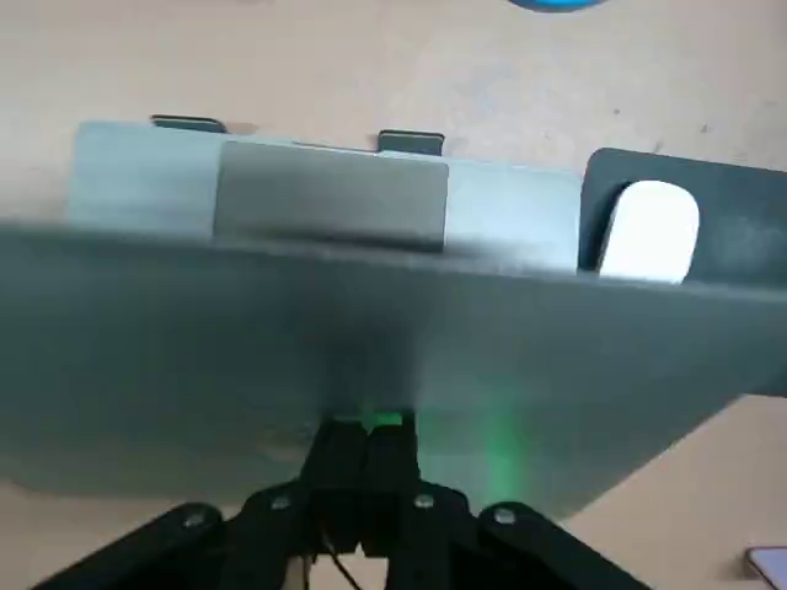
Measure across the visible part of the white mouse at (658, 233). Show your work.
Real size ≈ 5.9 cm
Endpoints: (609, 224), (696, 241)
Apparent size = √((696 − 609)² + (241 − 224)²) = 89 px
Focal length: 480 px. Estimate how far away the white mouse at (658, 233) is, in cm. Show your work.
Distance = focal length × real size / apparent size = 480 × 5.9 / 89 = 31.8 cm
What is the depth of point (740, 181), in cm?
32.0
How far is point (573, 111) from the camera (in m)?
0.305
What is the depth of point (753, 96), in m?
0.306
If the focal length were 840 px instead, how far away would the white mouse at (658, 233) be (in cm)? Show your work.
Distance = focal length × real size / apparent size = 840 × 5.9 / 89 = 55.7 cm
